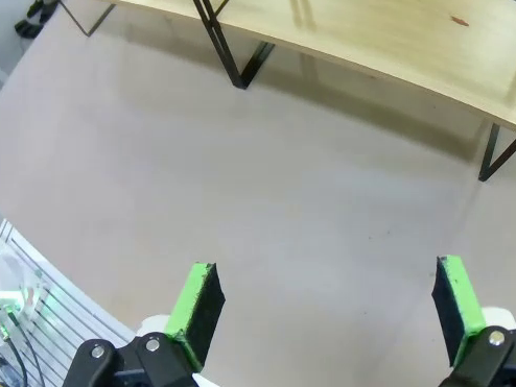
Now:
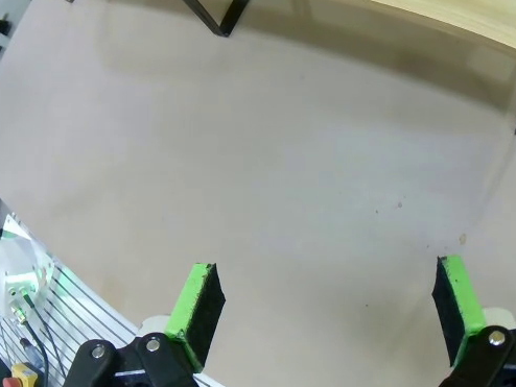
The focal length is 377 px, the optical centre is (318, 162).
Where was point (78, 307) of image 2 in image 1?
[64, 327]
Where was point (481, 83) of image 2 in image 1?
[452, 140]
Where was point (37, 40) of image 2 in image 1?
[50, 66]
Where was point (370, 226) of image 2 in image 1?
[363, 250]
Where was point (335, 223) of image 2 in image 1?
[335, 248]
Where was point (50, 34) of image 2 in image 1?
[65, 63]
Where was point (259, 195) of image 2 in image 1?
[270, 223]
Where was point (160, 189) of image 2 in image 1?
[176, 214]
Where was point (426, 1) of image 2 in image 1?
[423, 75]
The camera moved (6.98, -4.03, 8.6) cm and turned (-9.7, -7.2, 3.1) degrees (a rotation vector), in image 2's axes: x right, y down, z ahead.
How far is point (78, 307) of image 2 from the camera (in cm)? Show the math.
Same point in image 1: (64, 327)
Lens distortion: too large to triangulate
Depth ≈ 62.2 cm
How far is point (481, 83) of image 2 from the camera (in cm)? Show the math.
Same point in image 1: (452, 140)
Lens distortion: too large to triangulate
Depth ≈ 40.3 cm
